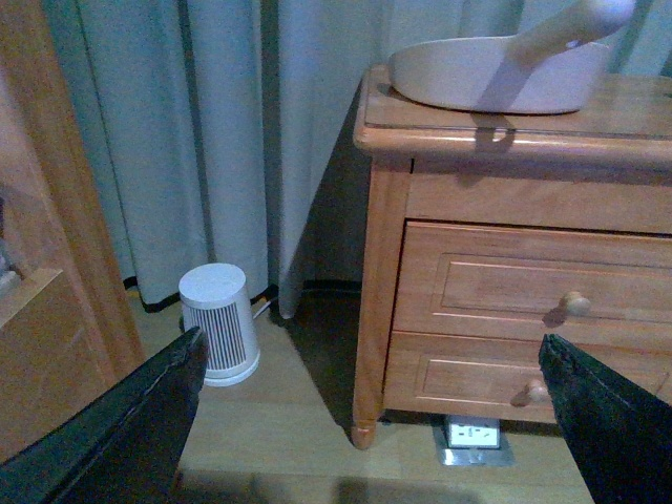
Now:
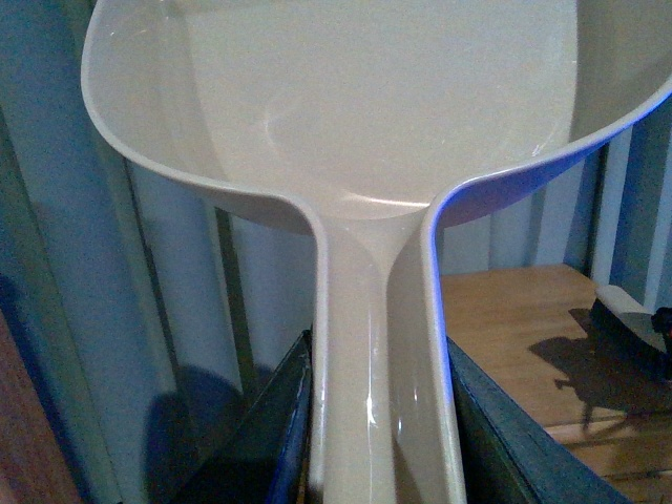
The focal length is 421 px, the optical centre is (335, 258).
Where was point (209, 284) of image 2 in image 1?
[245, 104]
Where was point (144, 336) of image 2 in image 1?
[175, 156]
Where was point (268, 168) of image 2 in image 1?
out of view
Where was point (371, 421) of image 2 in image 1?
moved
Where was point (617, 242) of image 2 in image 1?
out of view
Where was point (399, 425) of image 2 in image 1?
moved
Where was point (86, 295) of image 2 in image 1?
[119, 95]
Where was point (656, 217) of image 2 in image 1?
out of view
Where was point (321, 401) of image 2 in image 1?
moved
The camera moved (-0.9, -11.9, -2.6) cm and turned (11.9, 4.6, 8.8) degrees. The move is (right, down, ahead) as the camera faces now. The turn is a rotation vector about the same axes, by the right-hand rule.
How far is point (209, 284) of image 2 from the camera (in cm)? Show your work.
Same point in image 1: (245, 104)
Lens distortion: small
Without the rotation = (245, 104) rotated by (-11.9, -4.6, -8.8) degrees = (199, 212)
Parallax in y = 212 - 284 = -72 px
Pixels from centre = 212 - 258 = -46 px
Depth = (focal length * move down - pixels from centre * move ahead) / parallax = (421 * (-11.9) - (-46) * (-2.6)) / (-72) = (-5009.9 - 119.6) / (-72) = -5129.5 / (-72) = 71.2 cm
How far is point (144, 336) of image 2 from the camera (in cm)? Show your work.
Same point in image 1: (175, 156)
Lens distortion: small
Without the rotation = (175, 156) rotated by (-11.9, -4.6, -8.8) degrees = (132, 271)
Parallax in y = 271 - 336 = -65 px
Pixels from centre = 271 - 258 = 13 px
Depth = (focal length * move down - pixels from centre * move ahead) / parallax = (421 * (-11.9) - 13 * (-2.6)) / (-65) = (-5009.9 - (-33.8)) / (-65) = -4976.1 / (-65) = 76.6 cm
